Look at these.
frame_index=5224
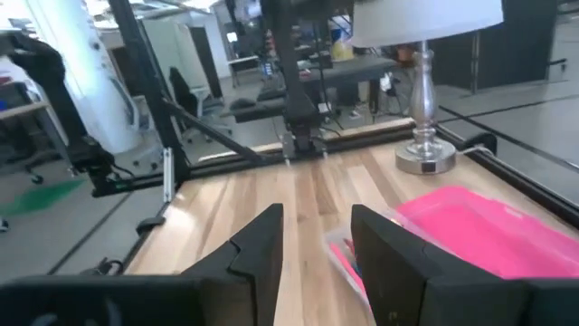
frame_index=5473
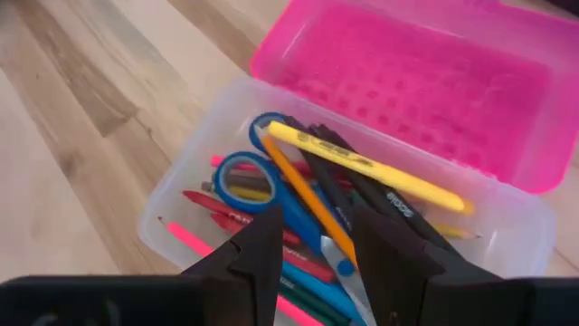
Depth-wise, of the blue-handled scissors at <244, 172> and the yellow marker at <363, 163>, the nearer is the yellow marker.
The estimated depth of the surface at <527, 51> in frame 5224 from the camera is 3538 mm.
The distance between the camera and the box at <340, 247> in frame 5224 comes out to 447 mm.
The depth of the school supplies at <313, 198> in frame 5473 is 181 mm.
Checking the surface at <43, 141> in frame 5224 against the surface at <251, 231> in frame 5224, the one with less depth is the surface at <251, 231> in frame 5224.
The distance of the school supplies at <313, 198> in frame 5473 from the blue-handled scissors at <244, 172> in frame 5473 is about 57 mm.
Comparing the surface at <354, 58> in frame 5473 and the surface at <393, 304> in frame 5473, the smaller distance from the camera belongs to the surface at <393, 304> in frame 5473.
